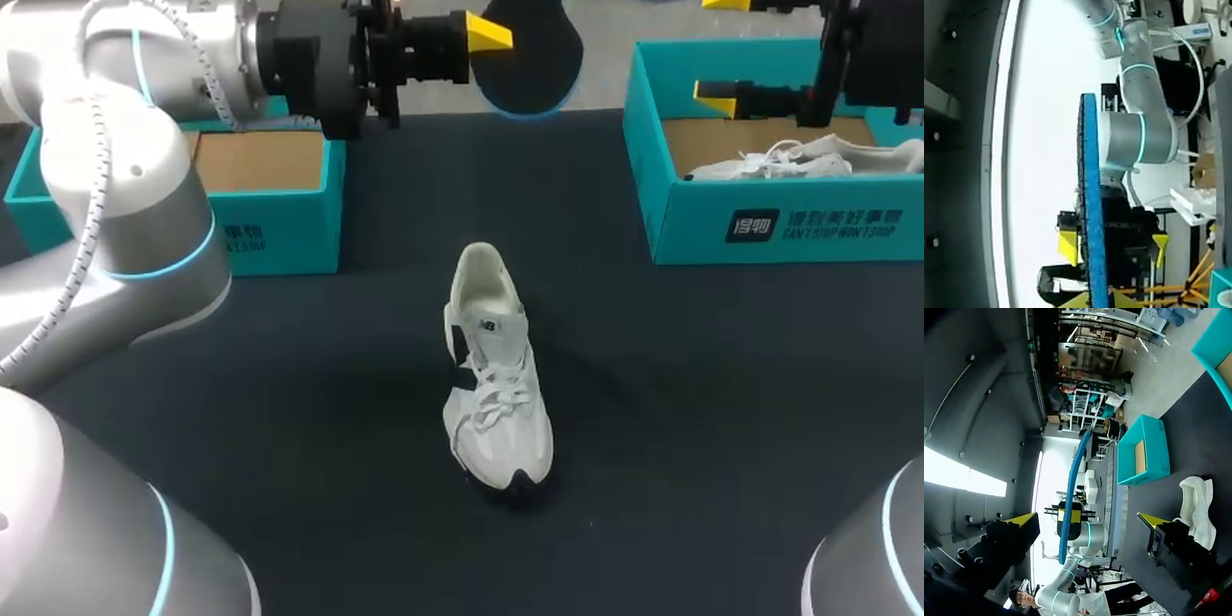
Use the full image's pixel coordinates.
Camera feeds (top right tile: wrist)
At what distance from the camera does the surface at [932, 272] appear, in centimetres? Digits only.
256.9

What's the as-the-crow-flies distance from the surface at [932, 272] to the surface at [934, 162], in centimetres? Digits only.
136.8

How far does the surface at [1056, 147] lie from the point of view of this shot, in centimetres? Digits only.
329.2

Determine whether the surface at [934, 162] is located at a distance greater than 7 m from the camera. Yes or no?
no

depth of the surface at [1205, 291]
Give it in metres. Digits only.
2.097

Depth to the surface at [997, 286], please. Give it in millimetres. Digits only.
2739

